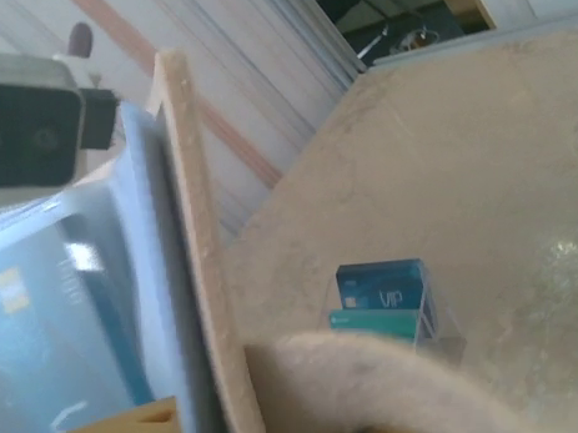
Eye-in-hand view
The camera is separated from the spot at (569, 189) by 40.9 cm.
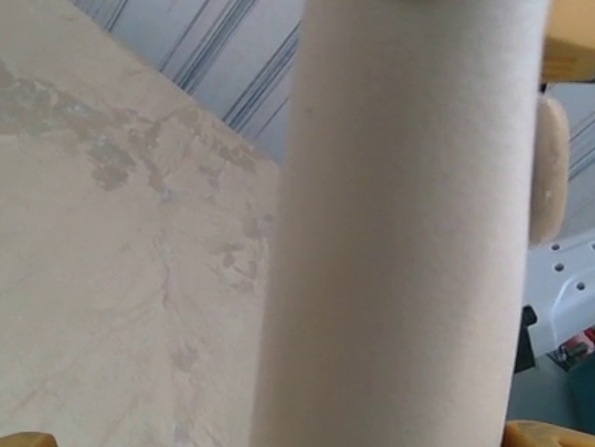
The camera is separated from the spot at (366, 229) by 7.0 cm.
